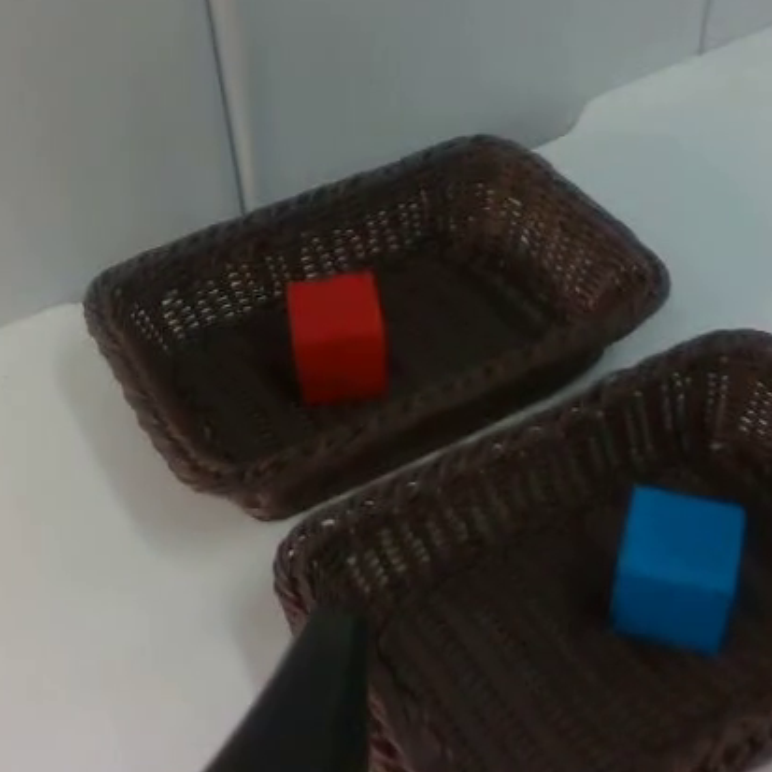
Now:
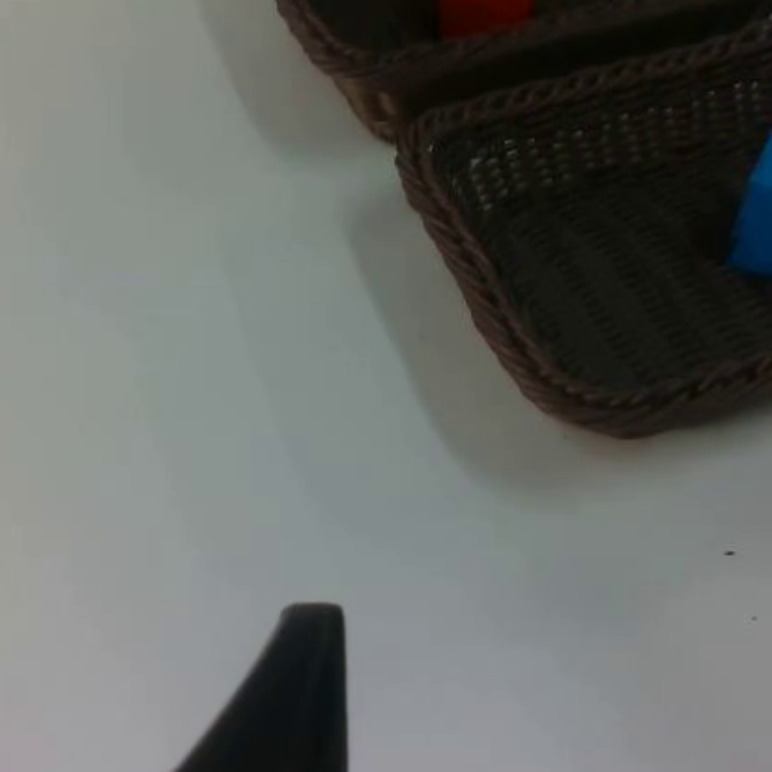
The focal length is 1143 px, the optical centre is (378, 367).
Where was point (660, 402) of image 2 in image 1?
out of view
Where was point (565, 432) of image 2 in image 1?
out of view
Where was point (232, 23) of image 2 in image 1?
[94, 396]
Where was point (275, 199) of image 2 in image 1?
[158, 603]
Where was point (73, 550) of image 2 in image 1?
out of view
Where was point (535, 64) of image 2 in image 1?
[398, 440]
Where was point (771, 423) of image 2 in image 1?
out of view
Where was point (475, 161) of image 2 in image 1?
[353, 559]
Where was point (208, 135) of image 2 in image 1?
[82, 534]
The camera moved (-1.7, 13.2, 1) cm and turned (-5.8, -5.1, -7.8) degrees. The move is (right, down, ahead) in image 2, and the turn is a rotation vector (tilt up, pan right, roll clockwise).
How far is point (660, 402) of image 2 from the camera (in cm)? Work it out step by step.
Same point in image 1: out of view, so can't triangulate
Estimated depth ≈ 41.7 cm
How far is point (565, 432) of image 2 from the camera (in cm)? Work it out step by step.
Same point in image 1: out of view, so can't triangulate
Estimated depth ≈ 48.5 cm
